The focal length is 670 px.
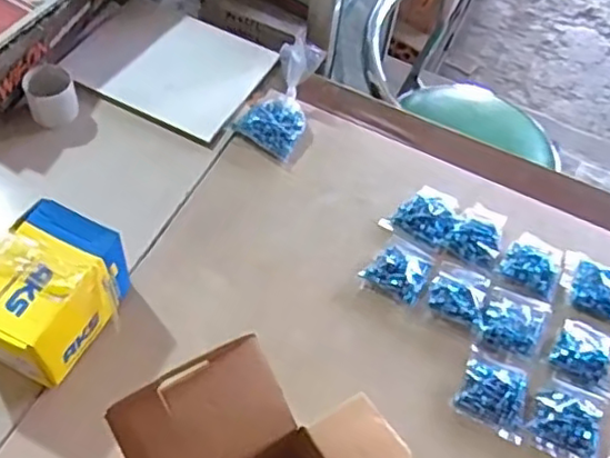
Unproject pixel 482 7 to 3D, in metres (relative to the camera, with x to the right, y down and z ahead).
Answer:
(0.683, -0.854, 2.627)

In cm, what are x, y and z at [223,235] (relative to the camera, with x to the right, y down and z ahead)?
(-9.4, 0.7, 77.5)

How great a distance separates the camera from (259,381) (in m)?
0.56

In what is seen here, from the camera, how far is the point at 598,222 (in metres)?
0.87

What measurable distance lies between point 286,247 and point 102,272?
21.7cm

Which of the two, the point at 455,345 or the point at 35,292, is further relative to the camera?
the point at 455,345

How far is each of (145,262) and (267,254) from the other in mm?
139

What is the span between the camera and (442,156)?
92.9cm

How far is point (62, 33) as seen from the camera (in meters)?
0.90

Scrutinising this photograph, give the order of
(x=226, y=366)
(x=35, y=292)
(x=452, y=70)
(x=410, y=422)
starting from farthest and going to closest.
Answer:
(x=452, y=70)
(x=410, y=422)
(x=35, y=292)
(x=226, y=366)

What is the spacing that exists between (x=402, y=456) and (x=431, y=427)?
0.13 meters

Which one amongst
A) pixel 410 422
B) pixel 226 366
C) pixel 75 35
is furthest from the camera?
pixel 75 35

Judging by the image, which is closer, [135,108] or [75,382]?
[75,382]

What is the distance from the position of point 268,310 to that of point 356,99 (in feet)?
1.29

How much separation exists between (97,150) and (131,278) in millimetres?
203

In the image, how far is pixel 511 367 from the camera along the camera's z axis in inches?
28.21

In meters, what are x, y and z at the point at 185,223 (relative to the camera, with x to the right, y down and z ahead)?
(-0.142, -0.006, 0.788)

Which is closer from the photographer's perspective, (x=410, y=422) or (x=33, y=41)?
(x=410, y=422)

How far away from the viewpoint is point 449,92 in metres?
1.39

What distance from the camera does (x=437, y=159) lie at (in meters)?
0.92

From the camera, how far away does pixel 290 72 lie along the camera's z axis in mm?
879

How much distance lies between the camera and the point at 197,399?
1.753 ft

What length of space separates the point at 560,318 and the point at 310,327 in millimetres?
280
